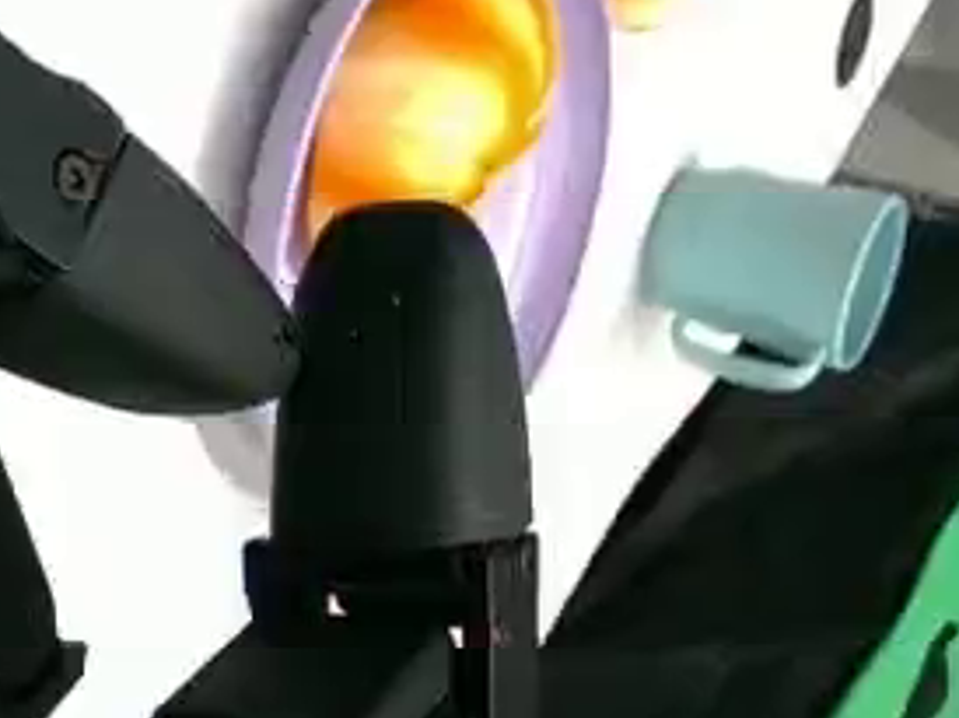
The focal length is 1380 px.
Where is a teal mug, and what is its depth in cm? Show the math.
Location: (778, 274)
Edges: (746, 386), (787, 179)
Size in pixels = √((787 − 746)² + (386 − 179)²) = 211 px
Real size ≈ 9.5 cm
Depth = focal length × real size ÷ size in pixels = 1380 × 9.5 ÷ 211 = 62.1 cm
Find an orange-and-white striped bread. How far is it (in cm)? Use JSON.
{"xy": [442, 64], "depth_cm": 36.1}
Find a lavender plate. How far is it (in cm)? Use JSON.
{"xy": [589, 113], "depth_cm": 47.5}
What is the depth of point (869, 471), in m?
1.05
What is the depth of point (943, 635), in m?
1.12
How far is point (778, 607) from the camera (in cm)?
100.8
